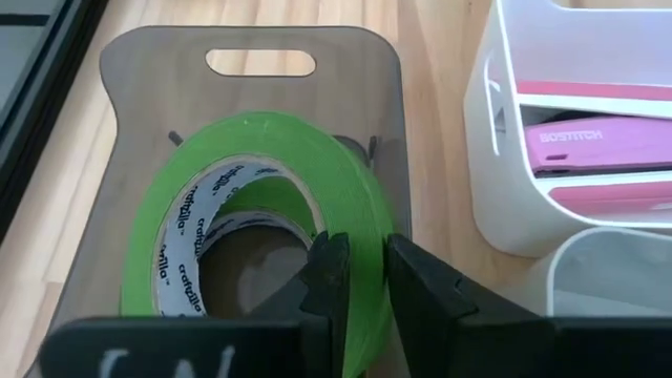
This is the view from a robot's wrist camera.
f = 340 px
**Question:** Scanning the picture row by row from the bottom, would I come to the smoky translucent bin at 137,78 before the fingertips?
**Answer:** no

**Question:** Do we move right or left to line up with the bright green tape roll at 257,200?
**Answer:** left

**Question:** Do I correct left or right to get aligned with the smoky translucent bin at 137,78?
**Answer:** left

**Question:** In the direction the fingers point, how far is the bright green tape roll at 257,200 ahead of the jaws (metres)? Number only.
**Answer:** 0.049

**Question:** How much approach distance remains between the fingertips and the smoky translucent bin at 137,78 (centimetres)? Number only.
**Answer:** 17.1

